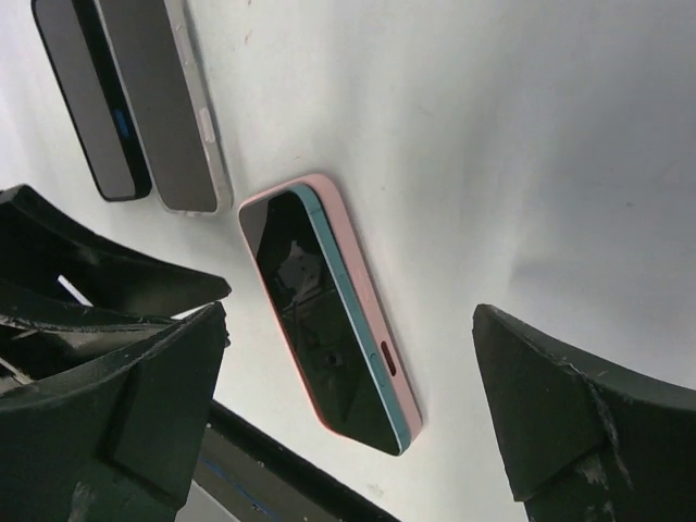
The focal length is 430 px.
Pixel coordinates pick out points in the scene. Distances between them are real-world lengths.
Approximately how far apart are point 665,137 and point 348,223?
0.409 feet

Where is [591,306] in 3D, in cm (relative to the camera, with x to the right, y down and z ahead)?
(8.4, 1.5, 14.9)

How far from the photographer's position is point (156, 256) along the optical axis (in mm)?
352

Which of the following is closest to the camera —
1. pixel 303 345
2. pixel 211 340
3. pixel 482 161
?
pixel 211 340

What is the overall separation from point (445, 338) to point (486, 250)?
0.163 ft

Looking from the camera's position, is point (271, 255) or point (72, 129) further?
point (72, 129)

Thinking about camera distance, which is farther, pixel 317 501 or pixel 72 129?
pixel 72 129

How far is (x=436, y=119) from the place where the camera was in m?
0.160

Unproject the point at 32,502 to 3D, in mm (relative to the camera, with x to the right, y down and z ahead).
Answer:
(-49, 37, 64)

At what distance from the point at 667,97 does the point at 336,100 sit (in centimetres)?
11.9

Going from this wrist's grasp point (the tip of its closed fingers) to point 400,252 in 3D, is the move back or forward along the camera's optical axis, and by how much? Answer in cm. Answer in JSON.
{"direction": "forward", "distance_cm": 4.4}

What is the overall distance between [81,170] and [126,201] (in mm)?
100

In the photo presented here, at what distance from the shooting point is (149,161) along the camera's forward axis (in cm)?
28.5

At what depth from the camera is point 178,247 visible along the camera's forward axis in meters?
0.321

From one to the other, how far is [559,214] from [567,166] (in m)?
0.016

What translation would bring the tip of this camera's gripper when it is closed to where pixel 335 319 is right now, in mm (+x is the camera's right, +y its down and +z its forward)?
(-7, 10, 59)

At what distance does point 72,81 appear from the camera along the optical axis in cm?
30.7

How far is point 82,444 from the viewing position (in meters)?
0.071

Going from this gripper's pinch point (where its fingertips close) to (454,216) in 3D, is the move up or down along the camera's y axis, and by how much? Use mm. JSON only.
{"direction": "up", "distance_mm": 36}

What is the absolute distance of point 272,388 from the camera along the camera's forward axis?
312mm

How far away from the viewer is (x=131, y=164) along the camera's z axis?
0.299 meters

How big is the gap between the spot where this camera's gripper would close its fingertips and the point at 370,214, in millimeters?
62

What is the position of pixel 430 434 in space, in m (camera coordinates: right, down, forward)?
(0.041, 0.090, 0.225)

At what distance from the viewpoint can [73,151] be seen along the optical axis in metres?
0.380

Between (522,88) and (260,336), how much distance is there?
22.4 centimetres

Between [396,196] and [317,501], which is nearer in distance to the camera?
[396,196]

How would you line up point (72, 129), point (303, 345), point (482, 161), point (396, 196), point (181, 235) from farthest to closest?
point (72, 129) > point (181, 235) > point (303, 345) > point (396, 196) > point (482, 161)
